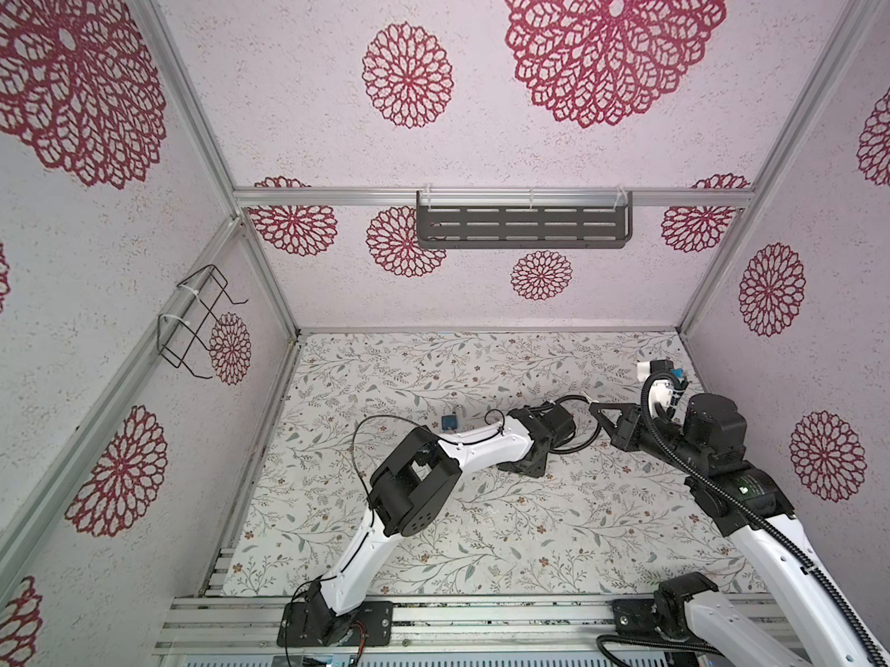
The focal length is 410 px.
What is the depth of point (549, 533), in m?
0.861
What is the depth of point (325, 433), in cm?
101.5
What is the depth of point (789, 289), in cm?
88.7
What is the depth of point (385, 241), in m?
1.053
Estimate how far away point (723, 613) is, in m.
0.599
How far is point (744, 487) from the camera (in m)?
0.502
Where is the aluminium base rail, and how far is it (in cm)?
(454, 626), 76.6 cm
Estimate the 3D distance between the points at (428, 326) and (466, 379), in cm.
24.5
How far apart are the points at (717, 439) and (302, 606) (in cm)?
75.9
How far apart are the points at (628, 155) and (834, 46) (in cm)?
36.2
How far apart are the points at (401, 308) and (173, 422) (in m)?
0.628
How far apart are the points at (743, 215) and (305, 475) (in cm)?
118.5
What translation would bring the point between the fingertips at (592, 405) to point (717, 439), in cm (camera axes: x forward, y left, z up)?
-19.4, -9.9, -2.5
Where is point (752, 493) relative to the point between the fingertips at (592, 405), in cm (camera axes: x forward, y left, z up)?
-21.1, -13.1, -8.8
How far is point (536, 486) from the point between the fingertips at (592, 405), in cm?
30.5
